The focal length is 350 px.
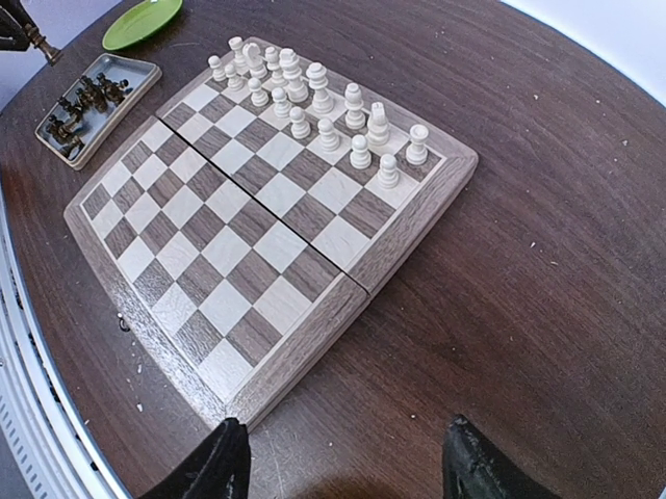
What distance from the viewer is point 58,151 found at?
1.130 ft

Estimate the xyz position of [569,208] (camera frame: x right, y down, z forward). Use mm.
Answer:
(201, -34, 261)

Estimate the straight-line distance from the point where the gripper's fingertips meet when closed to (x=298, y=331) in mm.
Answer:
136

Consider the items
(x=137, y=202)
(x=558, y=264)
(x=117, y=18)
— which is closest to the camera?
(x=558, y=264)

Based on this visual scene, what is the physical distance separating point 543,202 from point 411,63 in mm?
198

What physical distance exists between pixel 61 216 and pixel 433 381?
1.362 feet

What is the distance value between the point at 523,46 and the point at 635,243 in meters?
0.263

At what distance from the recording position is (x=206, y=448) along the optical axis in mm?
73

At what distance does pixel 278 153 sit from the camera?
0.278 meters

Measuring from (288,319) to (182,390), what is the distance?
93 millimetres

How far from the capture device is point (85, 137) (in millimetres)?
360

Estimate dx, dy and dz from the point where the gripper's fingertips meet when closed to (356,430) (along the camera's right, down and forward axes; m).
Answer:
(0.011, 0.072, 0.129)

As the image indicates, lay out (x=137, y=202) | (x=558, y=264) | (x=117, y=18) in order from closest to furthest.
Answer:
(x=558, y=264)
(x=137, y=202)
(x=117, y=18)

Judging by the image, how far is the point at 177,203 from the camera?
10.73 inches

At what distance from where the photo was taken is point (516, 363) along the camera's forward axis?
0.224 metres

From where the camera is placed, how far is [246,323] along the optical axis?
231mm

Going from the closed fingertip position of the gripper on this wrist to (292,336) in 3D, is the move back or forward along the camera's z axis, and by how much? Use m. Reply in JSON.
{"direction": "forward", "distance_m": 0.132}

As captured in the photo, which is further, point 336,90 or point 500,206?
point 336,90

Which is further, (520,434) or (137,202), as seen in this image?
(137,202)

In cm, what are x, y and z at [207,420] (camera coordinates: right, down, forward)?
(-8.8, 11.7, 20.9)

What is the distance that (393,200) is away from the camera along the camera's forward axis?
0.826 ft

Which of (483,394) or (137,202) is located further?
(137,202)

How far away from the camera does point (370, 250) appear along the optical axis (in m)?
0.240

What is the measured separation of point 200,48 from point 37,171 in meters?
0.284

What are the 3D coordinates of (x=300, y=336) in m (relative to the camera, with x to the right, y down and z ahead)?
(-0.025, 0.058, 0.224)

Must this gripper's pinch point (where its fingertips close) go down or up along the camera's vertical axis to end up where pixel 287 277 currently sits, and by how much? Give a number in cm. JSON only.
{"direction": "up", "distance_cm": 3.4}

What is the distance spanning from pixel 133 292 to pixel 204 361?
0.283ft
